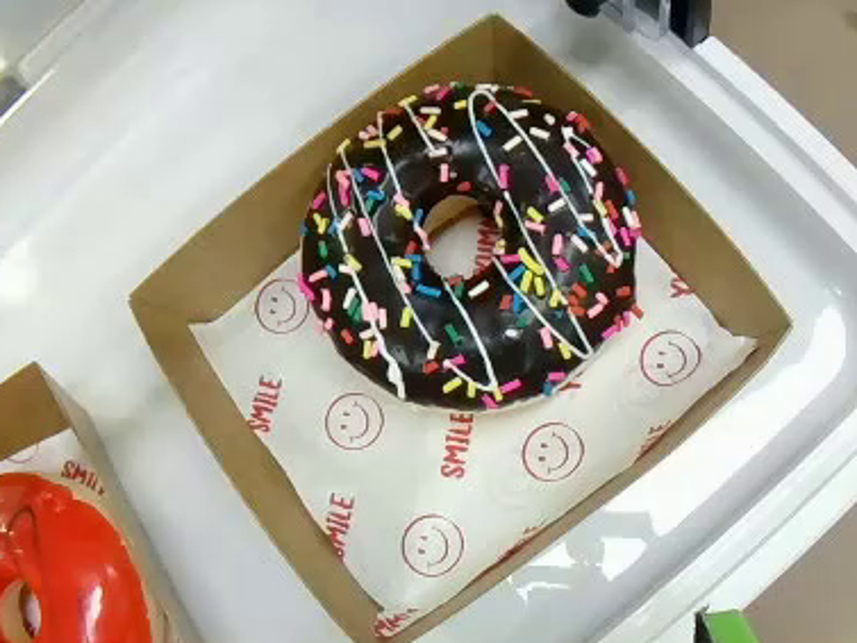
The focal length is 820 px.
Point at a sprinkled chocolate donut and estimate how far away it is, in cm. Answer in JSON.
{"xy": [494, 337], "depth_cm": 21.0}
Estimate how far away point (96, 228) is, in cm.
27.4
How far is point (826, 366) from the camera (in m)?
0.22
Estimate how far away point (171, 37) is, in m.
0.28
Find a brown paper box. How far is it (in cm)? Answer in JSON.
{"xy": [23, 410], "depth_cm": 24.3}
